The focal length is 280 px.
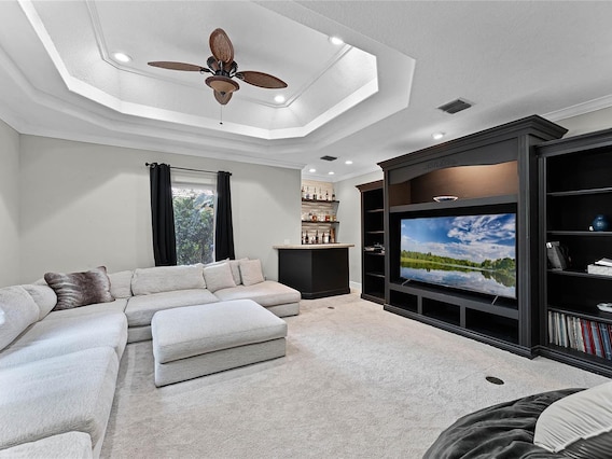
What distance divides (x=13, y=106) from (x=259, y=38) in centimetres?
270

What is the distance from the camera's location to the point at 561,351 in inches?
99.0

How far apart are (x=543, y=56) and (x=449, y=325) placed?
109 inches

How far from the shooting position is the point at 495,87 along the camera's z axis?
2.48 metres

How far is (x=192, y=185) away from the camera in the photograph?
4705 millimetres

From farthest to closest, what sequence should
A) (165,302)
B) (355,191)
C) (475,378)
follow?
(355,191) > (165,302) > (475,378)

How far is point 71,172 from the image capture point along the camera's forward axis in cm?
390

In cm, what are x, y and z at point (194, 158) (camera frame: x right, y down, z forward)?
(-178, -114, 466)

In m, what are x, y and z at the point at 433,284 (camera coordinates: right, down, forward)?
(1.77, 0.76, 3.81)

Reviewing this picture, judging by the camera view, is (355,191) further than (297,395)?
Yes

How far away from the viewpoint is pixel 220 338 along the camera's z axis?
2.41 metres

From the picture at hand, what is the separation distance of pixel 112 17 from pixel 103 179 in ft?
7.74

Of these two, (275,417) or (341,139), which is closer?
(275,417)

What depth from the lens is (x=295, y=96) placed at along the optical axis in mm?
3547

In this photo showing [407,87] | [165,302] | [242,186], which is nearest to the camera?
[407,87]

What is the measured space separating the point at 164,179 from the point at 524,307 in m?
4.78

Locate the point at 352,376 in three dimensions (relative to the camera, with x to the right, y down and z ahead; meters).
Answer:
(0.40, 1.22, 2.33)

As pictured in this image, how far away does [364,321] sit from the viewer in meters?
3.74

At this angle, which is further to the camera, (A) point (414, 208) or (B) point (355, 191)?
(B) point (355, 191)

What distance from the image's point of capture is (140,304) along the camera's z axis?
3284mm

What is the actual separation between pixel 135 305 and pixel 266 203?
2.68 meters

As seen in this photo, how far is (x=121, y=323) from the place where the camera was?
2.65m

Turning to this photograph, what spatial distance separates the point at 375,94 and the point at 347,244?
3308mm
